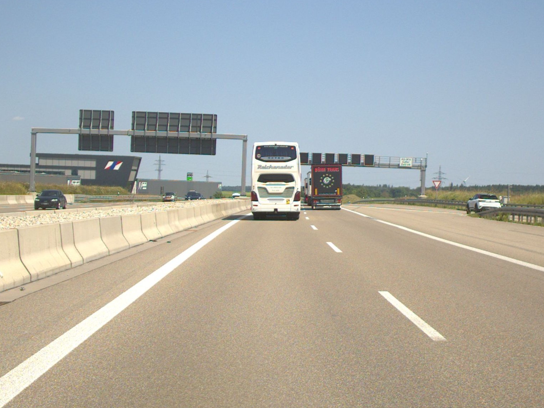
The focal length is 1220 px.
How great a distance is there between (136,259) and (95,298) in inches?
354

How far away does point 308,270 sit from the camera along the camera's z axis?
22793 millimetres

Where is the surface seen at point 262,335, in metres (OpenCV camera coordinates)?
(-0.11, 1.37, 12.74)

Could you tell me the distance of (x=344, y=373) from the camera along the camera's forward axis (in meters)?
10.2

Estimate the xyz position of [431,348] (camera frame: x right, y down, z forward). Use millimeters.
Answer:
(1539, 1387, 11800)

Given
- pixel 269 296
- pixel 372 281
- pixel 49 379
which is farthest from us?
pixel 372 281

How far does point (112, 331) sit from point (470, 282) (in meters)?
8.63

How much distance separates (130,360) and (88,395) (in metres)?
1.71

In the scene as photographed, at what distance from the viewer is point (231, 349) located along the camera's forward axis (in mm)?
11609

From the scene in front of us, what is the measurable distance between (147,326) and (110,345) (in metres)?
1.89

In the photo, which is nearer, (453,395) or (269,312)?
(453,395)

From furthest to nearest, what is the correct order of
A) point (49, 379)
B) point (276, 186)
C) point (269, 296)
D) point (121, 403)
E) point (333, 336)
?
1. point (276, 186)
2. point (269, 296)
3. point (333, 336)
4. point (49, 379)
5. point (121, 403)

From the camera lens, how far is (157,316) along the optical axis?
14535 mm

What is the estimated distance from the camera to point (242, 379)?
32.0ft

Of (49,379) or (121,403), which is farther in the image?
(49,379)

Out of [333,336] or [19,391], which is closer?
[19,391]

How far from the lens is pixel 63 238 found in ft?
73.3

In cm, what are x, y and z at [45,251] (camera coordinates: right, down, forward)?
(-383, 80, 2068)

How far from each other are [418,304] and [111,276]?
658cm

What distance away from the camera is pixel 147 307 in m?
15.6

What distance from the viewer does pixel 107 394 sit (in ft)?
29.4

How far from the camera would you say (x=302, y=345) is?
38.7ft

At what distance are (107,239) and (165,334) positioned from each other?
1485 cm
